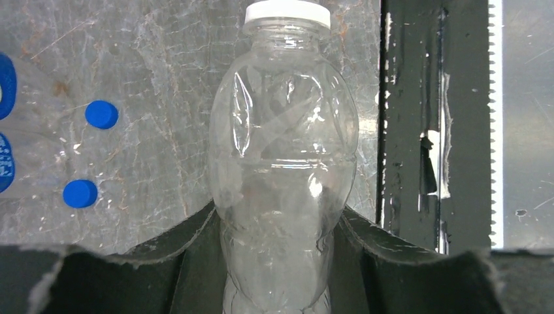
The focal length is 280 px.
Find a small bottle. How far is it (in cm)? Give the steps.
Position in the image: (33, 157)
Endpoints: (33, 133), (33, 194)
Size in the image = 194 − 133 = 61 px
Actual size ≈ 6.8 cm
Distance = focal length × actual size ÷ size in the image = 280 × 6.8 ÷ 61 = 31.2 cm
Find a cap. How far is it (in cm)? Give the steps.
Position in the image: (80, 191)
Endpoints: (80, 179), (80, 207)
Size in the image = 207 − 179 = 28 px
Actual size ≈ 2.9 cm
Distance = focal length × actual size ÷ size in the image = 280 × 2.9 ÷ 28 = 29.0 cm
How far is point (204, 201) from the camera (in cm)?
30.1
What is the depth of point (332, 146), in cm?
8.7
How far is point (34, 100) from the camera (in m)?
0.313
